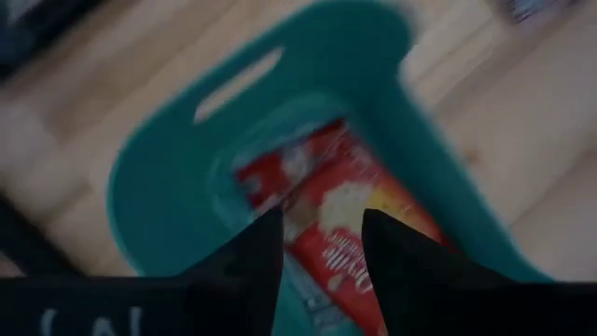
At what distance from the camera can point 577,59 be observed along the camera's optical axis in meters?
0.29

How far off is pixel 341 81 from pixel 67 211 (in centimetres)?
23.8

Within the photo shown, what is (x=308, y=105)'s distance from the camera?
254 mm

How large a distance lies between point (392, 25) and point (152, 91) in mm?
186

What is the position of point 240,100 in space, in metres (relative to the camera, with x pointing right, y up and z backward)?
(-0.039, 0.045, -0.194)

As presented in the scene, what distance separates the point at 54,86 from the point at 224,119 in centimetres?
14.6

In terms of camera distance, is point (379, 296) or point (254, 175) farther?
point (254, 175)

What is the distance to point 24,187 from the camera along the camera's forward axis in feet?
0.76

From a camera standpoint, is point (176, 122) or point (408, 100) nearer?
point (176, 122)

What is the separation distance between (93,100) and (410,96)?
23.8 cm

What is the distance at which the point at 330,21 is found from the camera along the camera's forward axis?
0.16m

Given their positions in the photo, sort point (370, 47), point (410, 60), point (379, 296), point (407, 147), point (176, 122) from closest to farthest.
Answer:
point (379, 296) → point (176, 122) → point (370, 47) → point (407, 147) → point (410, 60)

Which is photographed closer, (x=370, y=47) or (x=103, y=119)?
(x=370, y=47)

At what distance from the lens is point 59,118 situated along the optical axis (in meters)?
0.23

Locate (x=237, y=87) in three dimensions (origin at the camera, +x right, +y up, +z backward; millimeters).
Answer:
(-52, 69, -249)

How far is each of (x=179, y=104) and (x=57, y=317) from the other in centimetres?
12.7

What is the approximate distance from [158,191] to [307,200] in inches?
4.05

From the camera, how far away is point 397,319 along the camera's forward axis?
0.08m

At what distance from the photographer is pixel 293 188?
0.757 feet

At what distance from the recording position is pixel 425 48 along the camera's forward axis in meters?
0.27

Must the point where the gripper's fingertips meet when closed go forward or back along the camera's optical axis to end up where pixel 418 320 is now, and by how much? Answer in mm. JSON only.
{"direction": "back", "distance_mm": 41}

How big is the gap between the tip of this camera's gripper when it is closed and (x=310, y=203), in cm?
11.5

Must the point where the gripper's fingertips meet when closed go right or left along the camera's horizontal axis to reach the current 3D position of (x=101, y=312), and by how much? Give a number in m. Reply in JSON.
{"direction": "left", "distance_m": 0.033}

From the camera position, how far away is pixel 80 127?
0.772 ft

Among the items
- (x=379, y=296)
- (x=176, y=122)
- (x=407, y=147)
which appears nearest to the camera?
(x=379, y=296)

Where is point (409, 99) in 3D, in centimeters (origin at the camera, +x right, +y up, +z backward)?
(7.0, 4.6, -19.4)

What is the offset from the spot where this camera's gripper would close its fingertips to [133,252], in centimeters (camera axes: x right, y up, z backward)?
(-8.7, -1.9, -2.9)
